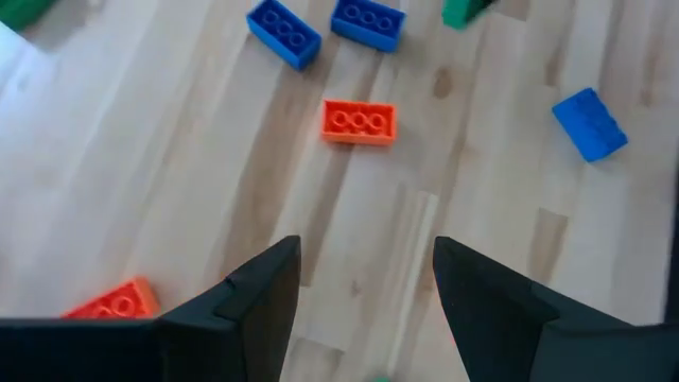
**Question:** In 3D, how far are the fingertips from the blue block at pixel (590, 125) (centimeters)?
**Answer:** ~31.2 centimetres

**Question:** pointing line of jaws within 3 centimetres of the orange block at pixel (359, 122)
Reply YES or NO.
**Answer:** YES

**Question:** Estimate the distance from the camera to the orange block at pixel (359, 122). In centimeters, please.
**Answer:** ~30.5 centimetres

